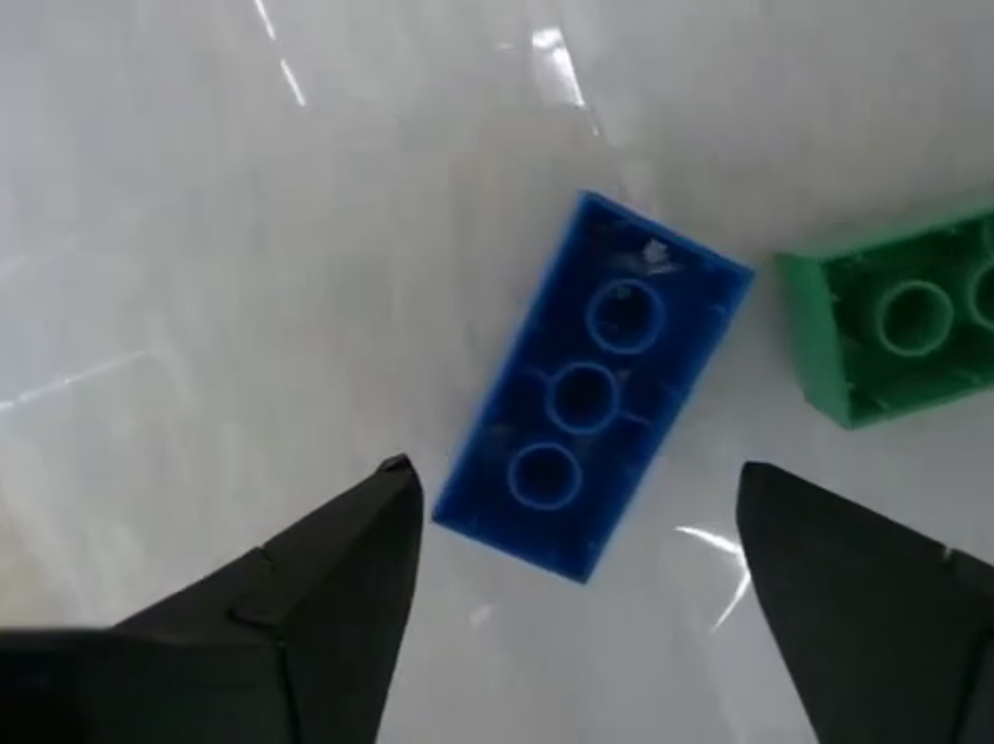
[INFO] the small blue studded plastic brick near [591, 385] fingertip range: 1.9 cm
[INFO] tool-frame move to the green studded plastic brick near [982, 290]: 6.9 cm right; 2.8 cm up; 1.8 cm forward
